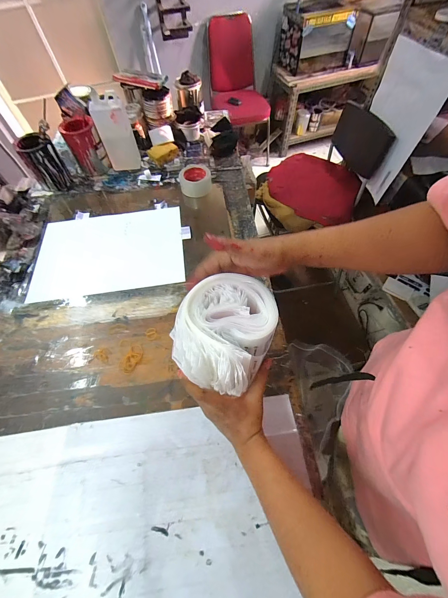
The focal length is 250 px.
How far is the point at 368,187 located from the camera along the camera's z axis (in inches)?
41.42

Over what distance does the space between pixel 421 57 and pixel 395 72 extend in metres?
0.065

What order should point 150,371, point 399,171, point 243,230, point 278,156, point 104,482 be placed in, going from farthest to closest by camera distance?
1. point 278,156
2. point 399,171
3. point 243,230
4. point 150,371
5. point 104,482

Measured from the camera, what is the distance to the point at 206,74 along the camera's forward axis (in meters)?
2.075

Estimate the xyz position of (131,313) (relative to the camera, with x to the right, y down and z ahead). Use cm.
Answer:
(-23.4, 3.8, 64.4)

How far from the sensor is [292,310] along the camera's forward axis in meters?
1.530

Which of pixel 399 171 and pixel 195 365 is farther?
pixel 399 171

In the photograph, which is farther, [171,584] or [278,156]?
[278,156]

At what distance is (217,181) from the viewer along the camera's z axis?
0.901m

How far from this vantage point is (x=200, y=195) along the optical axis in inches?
34.67

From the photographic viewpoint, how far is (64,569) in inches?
15.88

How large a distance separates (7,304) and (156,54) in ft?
7.120

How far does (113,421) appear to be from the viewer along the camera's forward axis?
0.517 m

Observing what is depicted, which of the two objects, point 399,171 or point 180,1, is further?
point 180,1

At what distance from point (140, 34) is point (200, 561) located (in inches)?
104.69

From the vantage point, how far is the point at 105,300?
26.35 inches

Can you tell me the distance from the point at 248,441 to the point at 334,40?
101.94 inches

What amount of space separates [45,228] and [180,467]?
80.9cm

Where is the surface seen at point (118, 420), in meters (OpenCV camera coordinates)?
(-0.214, 0.246, 0.518)

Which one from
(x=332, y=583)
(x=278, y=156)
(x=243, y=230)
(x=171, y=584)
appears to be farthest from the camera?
(x=278, y=156)

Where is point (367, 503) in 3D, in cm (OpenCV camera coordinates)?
(26.4, 37.4, 46.7)

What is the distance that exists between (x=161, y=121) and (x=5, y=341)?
2.957ft

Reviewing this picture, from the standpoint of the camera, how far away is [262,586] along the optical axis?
1.248ft
